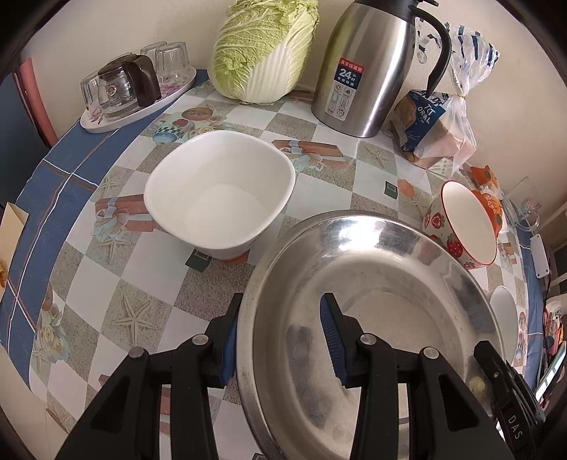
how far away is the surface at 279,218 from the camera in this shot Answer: 8.5 inches
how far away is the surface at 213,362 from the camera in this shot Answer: 2.7 inches
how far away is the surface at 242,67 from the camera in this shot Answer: 8.5 inches
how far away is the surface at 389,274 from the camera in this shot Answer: 6.8 inches
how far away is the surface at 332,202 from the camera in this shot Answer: 9.2 inches
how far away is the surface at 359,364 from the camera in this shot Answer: 2.7 inches
